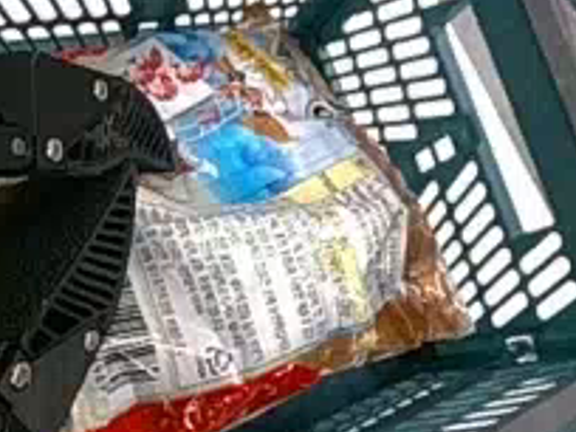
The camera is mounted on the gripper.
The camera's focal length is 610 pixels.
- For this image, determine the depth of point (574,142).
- 21.8 cm
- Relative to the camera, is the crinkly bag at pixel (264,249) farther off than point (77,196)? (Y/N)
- Y
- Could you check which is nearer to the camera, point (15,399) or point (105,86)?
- Point (15,399)
